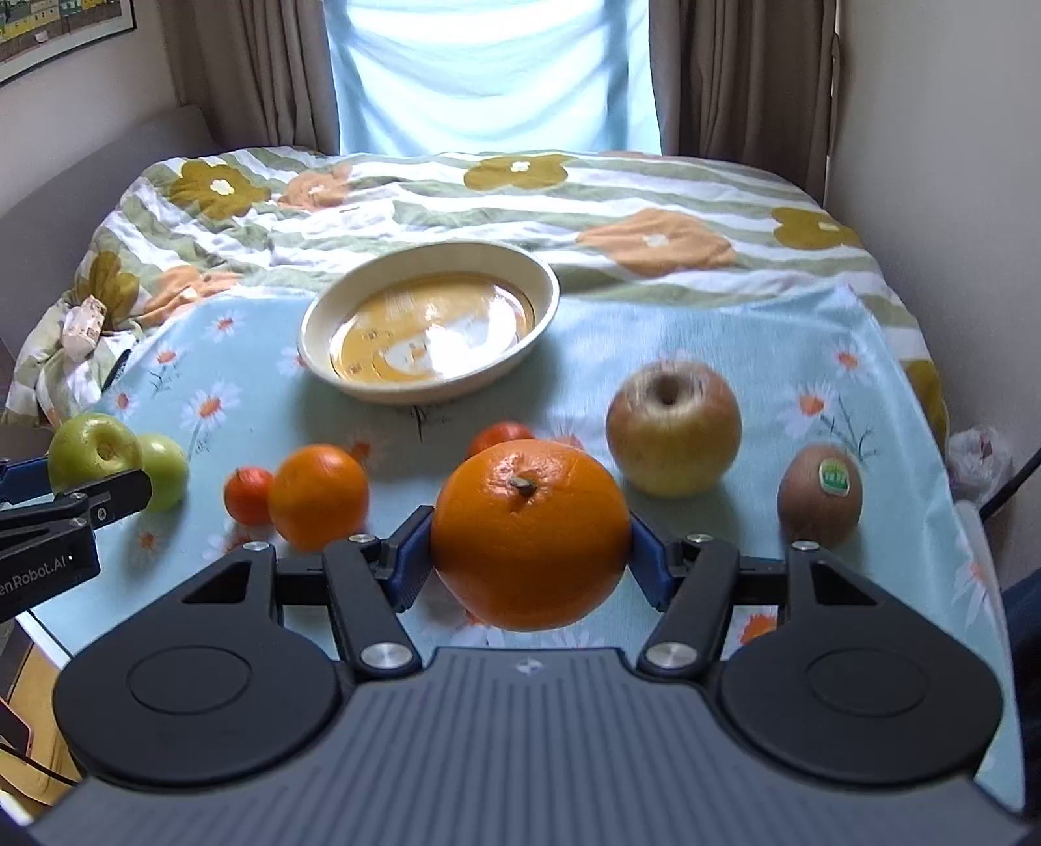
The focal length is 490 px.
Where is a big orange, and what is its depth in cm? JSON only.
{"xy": [531, 534], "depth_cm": 10.9}
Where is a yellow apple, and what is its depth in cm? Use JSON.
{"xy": [674, 430], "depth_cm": 22.5}
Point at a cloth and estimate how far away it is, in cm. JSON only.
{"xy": [814, 365], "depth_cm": 32.9}
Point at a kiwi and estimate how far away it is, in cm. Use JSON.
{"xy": [820, 495], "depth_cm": 21.1}
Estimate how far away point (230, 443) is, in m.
0.312
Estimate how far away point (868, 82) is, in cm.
79.8
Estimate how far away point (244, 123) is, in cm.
132.8
